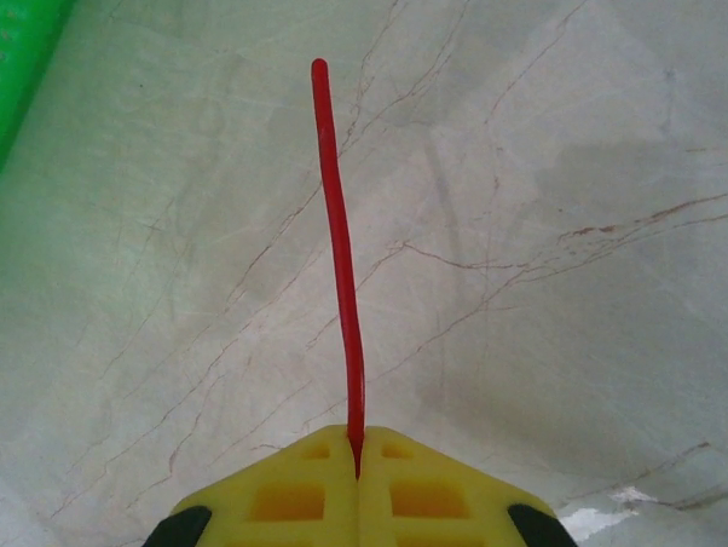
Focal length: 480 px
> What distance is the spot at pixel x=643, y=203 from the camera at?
0.089 metres
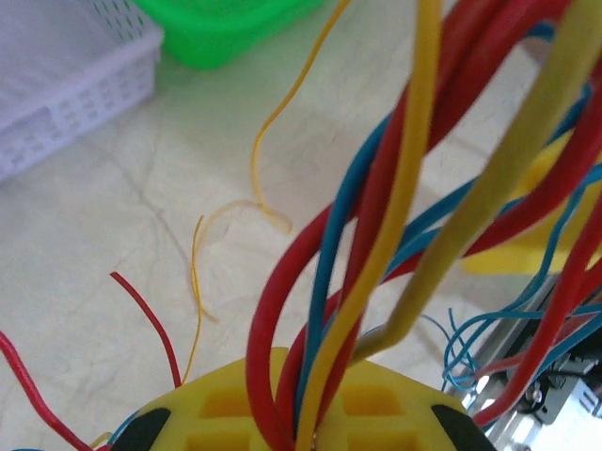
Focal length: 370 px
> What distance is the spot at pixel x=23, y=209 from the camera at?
0.269 metres
